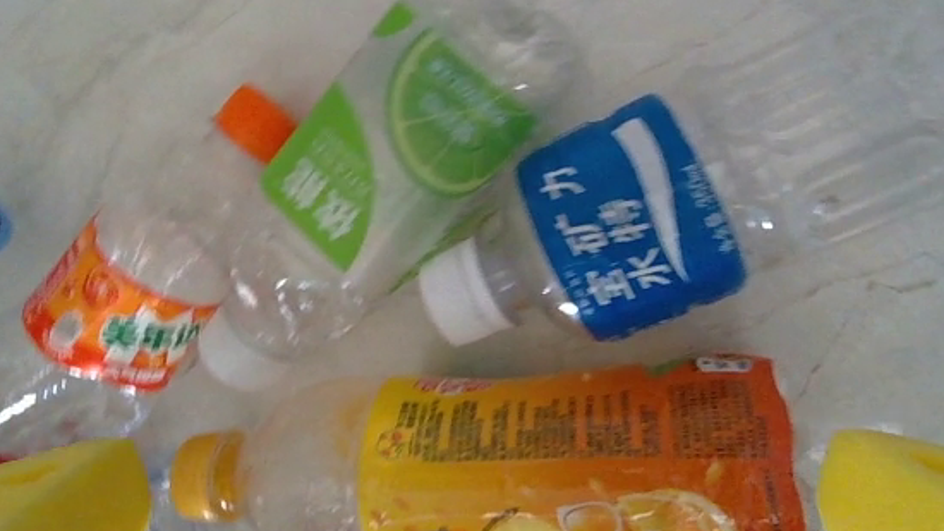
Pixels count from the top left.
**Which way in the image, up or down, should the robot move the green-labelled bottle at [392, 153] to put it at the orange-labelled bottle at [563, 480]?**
down

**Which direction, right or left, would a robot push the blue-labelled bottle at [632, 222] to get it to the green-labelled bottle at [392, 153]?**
left

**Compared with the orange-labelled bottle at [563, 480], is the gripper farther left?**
yes

